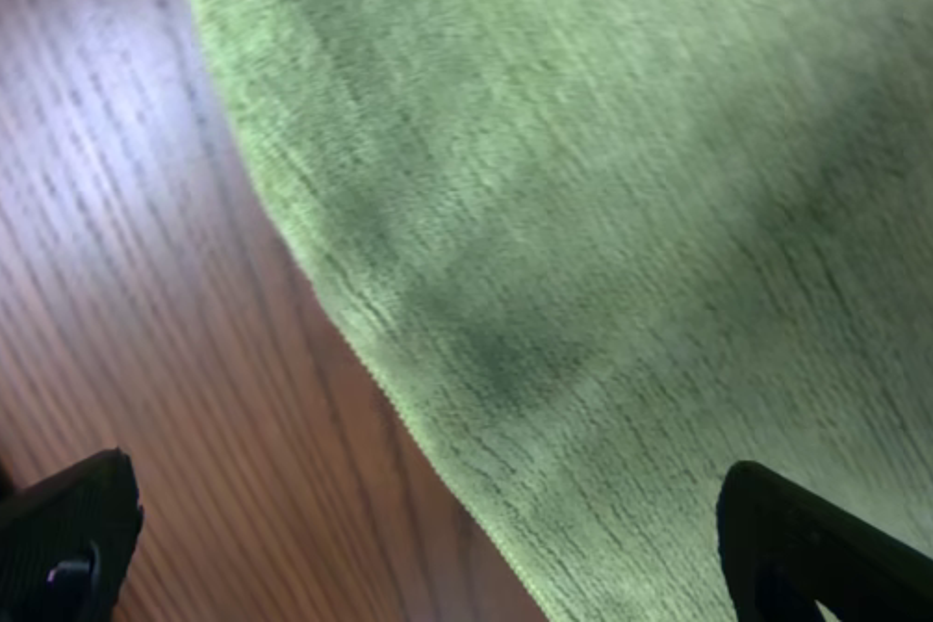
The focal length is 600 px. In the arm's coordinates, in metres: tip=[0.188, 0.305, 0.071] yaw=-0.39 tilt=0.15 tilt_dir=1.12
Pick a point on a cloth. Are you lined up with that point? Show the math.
Cloth: pixel (637, 169)
Where the gripper would land: (421, 334)
Offset right in the picture ≈ 0.057 m
Offset up in the picture ≈ 0.045 m
Picture right, in the arm's axes = (cos(yaw), sin(yaw)) = (cos(-0.39), sin(-0.39)) = (0.925, -0.380)
Picture up, in the arm's axes = (-sin(yaw), cos(yaw)) = (0.380, 0.925)
Move = offset right * picture right + offset up * picture up = 0.057 * (0.925, -0.380) + 0.045 * (0.380, 0.925) = (0.070, 0.020) m
Target = tip + move = (0.188, 0.305) + (0.070, 0.020) = (0.258, 0.325) m
Length of the move = sqrt(0.070^2 + 0.020^2) = 0.073 m
Lined up (within 0.02 m)? 0.073 >= 0.02, so no
